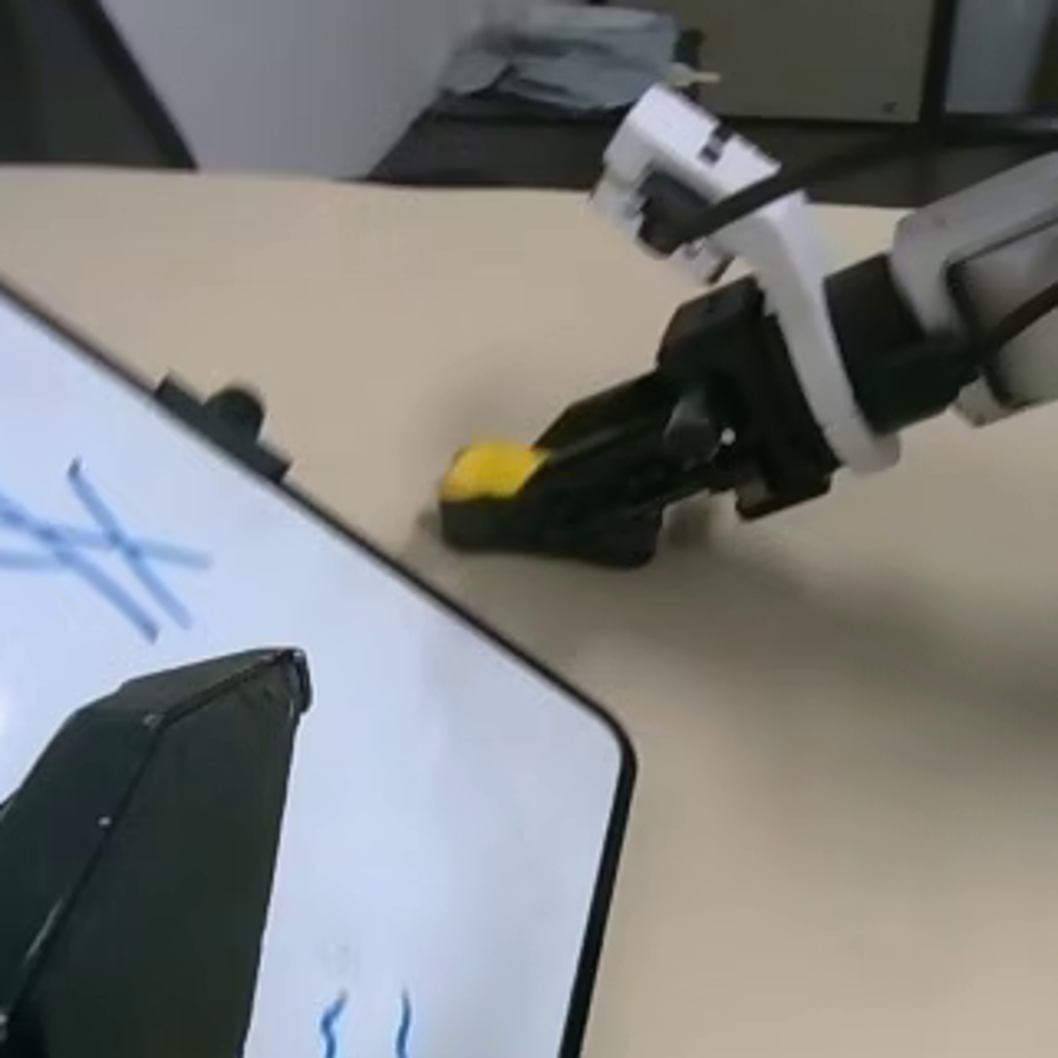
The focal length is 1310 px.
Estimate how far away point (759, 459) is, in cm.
37.6
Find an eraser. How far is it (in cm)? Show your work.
Position in the image: (496, 479)
Edges: (440, 489), (659, 518)
Apparent size = √((659 - 440)² + (518 - 489)²) = 221 px
Real size ≈ 7.1 cm
Distance = focal length × real size / apparent size = 1310 × 7.1 / 221 = 42.1 cm
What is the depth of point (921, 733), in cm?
35.9
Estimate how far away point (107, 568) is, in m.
0.263
